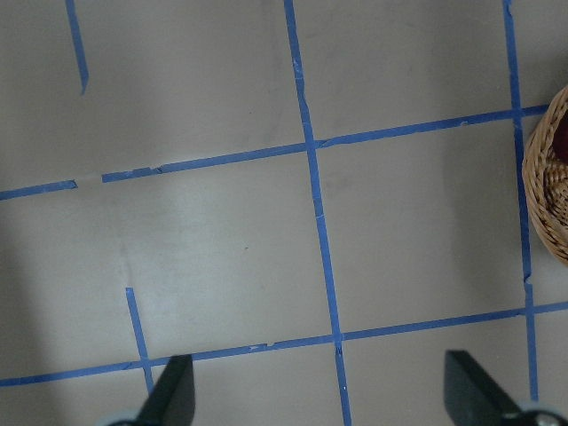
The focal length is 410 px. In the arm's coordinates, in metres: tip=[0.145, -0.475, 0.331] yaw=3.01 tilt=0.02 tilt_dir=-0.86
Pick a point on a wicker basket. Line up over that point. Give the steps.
Wicker basket: pixel (541, 168)
Where the gripper would land: (303, 237)
Offset right in the image ≈ 0.233 m
Offset up in the image ≈ 0.077 m
Image right, in the arm's axes = (cos(yaw), sin(yaw)) = (cos(3.01), sin(3.01)) = (-0.991, 0.131)
Image up, in the arm's axes = (-sin(yaw), cos(yaw)) = (-0.131, -0.991)
Move = offset right * image right + offset up * image up = 0.233 * (-0.991, 0.131) + 0.077 * (-0.131, -0.991) = (-0.241, -0.046) m
Goal = tip + move = (0.145, -0.475) + (-0.241, -0.046) = (-0.096, -0.521) m
Distance to move = sqrt((-0.241)^2 + (-0.046)^2) = 0.245 m
Already lined up (within 0.02 m)? 0.245 >= 0.02, so no
